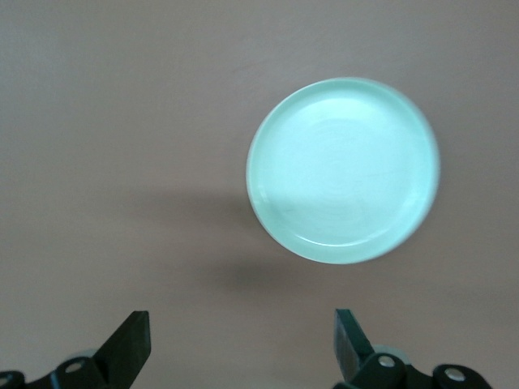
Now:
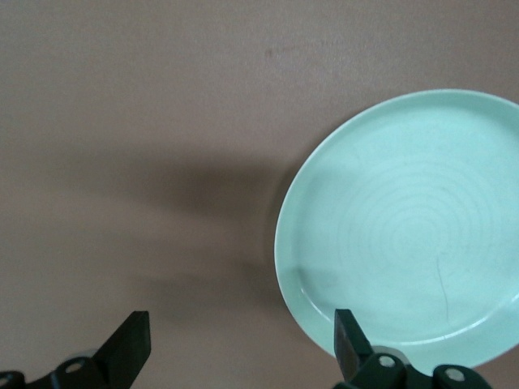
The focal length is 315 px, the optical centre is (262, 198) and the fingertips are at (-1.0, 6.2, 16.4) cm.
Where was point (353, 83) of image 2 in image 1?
[285, 81]
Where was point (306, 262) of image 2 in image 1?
[271, 194]
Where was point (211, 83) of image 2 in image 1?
[202, 92]
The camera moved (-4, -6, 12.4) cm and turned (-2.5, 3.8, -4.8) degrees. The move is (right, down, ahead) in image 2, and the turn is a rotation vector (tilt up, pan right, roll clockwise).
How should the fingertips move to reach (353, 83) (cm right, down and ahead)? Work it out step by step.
Match in image 1: (285, 81)
Lens distortion: small
Without the rotation = (285, 81) rotated by (2.5, -3.8, 4.8) degrees = (275, 67)
Parallax in x = 275 - 353 = -78 px
Pixels from centre = 275 - 262 = 13 px
Depth = (focal length * move right - pixels from centre * move ahead) / parallax = (315 * (-4) - 13 * 12.4) / (-78) = (-1260 - 161.2) / (-78) = -1421.2 / (-78) = 18.2 cm
Right of the camera = (x - centre x) * depth / focal length = (353 - 262) * 18.2 / 315 = 5.3 cm
Down from the camera = (y - centre y) * depth / focal length = (83 - 198) * 18.2 / 315 = -6.6 cm
Offset = (right, down, depth) - fingertips = (5.3, -6.6, 18.2) - (-1.0, 6.2, 16.4) = (6.3, -12.8, 1.8) cm
Between the fingers? no
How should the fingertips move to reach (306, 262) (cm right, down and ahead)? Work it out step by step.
Match in image 1: (271, 194)
Lens distortion: small
Without the rotation = (271, 194) rotated by (2.5, -3.8, 4.8) degrees = (251, 180)
Parallax in y = 180 - 262 = -82 px
Pixels from centre = 180 - 198 = -18 px
Depth = (focal length * move down - pixels from centre * move ahead) / parallax = (315 * (-6) - (-18) * 12.4) / (-82) = (-1890 - (-223.2)) / (-82) = -1666.8 / (-82) = 20.3 cm
Right of the camera = (x - centre x) * depth / focal length = (306 - 262) * 20.3 / 315 = 2.8 cm
Down from the camera = (y - centre y) * depth / focal length = (262 - 198) * 20.3 / 315 = 4.1 cm
Offset = (right, down, depth) - fingertips = (2.8, 4.1, 20.3) - (-1.0, 6.2, 16.4) = (3.8, -2.1, 3.9) cm
Between the fingers? no
